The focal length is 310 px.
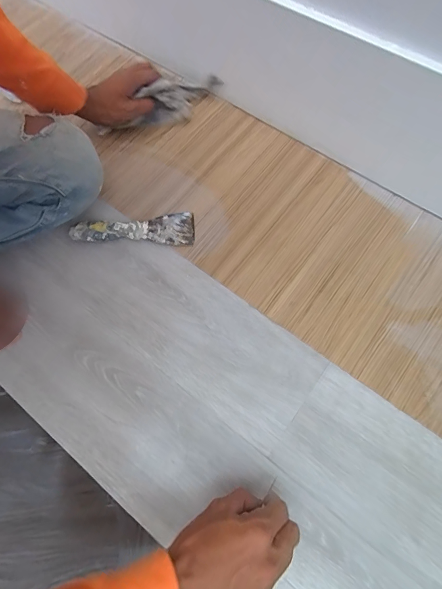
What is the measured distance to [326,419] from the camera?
0.41 metres

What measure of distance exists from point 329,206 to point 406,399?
0.31m

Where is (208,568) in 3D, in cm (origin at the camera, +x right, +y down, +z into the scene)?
(-1.0, 23.7, 26.9)

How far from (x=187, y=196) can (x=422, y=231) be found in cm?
39.0

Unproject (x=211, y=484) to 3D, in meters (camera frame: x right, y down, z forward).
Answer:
(-0.012, 0.241, 0.394)

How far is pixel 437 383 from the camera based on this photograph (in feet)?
1.38

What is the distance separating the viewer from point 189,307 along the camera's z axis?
0.47m

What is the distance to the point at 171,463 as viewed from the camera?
40.4cm

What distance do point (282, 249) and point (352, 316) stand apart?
0.15 meters

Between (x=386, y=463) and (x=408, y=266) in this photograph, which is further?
(x=408, y=266)

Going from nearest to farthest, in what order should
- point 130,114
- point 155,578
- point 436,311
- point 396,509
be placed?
point 155,578 < point 396,509 < point 436,311 < point 130,114

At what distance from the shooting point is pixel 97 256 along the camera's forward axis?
1.680 feet

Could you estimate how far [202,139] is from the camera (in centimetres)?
58.2

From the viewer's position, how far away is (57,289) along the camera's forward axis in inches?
19.37

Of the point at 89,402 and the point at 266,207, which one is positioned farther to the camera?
the point at 266,207

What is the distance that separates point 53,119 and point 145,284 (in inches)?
10.34

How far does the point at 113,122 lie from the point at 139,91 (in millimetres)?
69

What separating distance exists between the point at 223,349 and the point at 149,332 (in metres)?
0.11

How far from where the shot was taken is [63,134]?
421 millimetres

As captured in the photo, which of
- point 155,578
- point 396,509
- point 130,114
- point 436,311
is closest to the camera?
point 155,578

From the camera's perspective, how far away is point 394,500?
1.252 feet

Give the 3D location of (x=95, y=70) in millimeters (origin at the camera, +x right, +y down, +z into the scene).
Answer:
(-263, -469, 653)

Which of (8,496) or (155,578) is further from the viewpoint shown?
(8,496)
